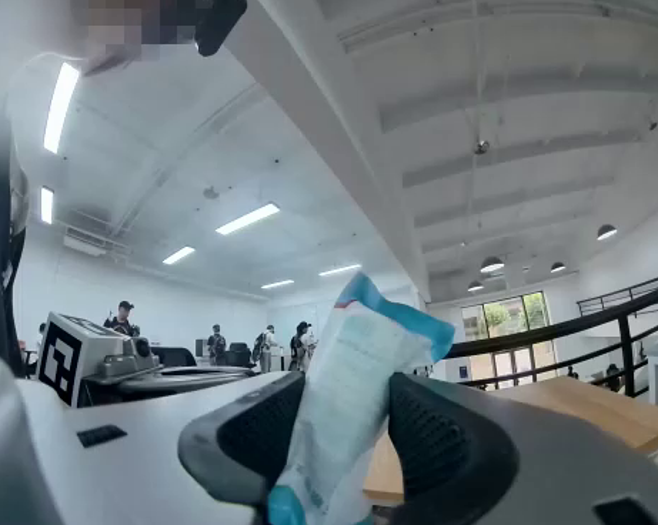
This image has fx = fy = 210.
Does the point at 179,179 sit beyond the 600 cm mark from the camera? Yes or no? No.
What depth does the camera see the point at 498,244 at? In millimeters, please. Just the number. 5714
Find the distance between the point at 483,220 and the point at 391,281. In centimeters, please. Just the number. 338.5
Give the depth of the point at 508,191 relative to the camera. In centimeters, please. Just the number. 385.7
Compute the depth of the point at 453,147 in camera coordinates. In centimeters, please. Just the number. 300.8
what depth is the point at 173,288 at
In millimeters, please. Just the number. 5758
